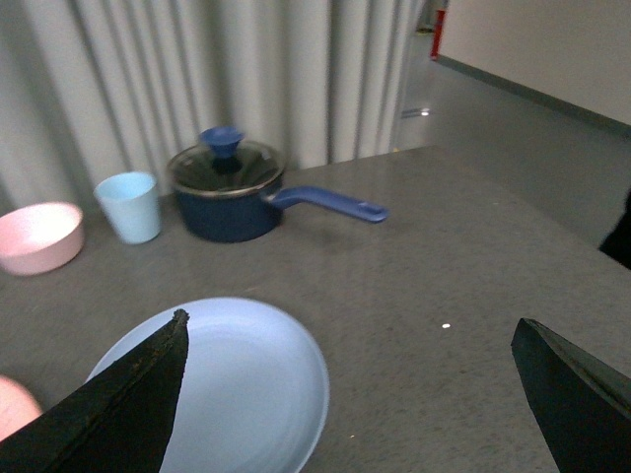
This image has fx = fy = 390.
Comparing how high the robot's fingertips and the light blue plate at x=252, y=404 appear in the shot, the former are higher.
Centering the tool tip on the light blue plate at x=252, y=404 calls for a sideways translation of 67 millimetres left.
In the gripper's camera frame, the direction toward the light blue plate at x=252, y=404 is down.
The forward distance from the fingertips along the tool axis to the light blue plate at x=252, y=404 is 162 millimetres.
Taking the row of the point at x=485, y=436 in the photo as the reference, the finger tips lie above it.
